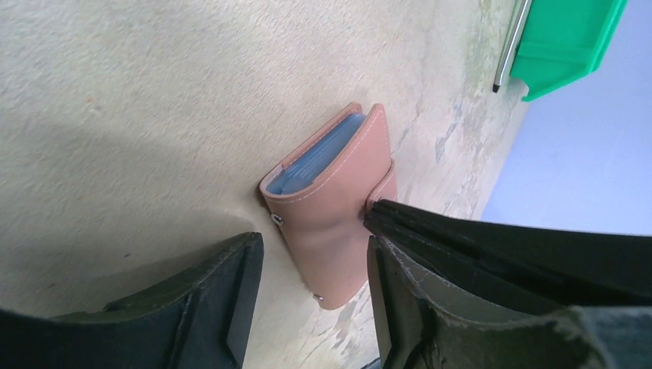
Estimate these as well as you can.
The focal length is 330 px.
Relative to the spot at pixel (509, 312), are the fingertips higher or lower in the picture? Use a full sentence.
In the picture, the fingertips appear higher than the spot at pixel (509, 312).
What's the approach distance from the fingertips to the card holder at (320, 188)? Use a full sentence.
The forward offset of the card holder at (320, 188) from the gripper's fingertips along the gripper's pointing direction is 0.011 m.
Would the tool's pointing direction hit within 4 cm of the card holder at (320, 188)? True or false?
True
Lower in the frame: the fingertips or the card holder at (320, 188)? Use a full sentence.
The fingertips are lower in the frame.
